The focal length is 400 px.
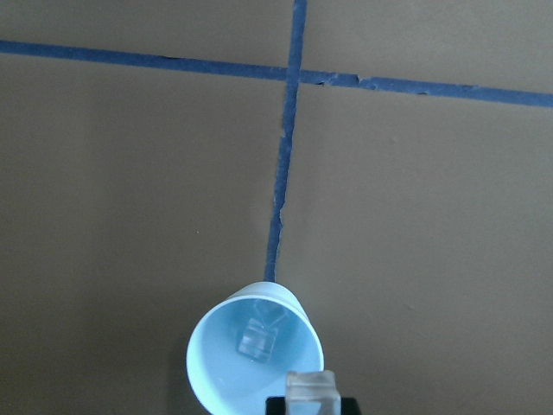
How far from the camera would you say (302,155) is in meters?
0.301

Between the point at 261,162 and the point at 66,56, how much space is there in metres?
0.170

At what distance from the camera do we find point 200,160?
0.304 metres

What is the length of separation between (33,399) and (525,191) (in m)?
0.413

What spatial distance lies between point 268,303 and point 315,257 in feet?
0.163

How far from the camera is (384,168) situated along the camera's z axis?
0.298 m

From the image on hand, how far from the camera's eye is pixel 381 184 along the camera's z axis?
0.981ft

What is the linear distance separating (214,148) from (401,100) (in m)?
0.144

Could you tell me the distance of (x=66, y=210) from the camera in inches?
12.22

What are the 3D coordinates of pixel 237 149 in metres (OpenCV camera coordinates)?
(-0.031, -0.043, 0.303)

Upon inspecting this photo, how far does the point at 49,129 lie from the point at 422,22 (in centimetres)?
29.4

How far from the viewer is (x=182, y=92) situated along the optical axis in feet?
0.996

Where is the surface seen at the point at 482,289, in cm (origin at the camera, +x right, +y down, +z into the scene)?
(15.3, 6.2, 29.8)

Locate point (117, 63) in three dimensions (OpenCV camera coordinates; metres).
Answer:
(-0.122, -0.109, 0.305)

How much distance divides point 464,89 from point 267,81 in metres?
0.146

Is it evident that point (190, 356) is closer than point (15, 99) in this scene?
Yes

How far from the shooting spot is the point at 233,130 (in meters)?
0.303

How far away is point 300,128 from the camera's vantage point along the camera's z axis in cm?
30.0

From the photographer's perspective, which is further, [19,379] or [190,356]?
[19,379]

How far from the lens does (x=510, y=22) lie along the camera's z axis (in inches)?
11.46
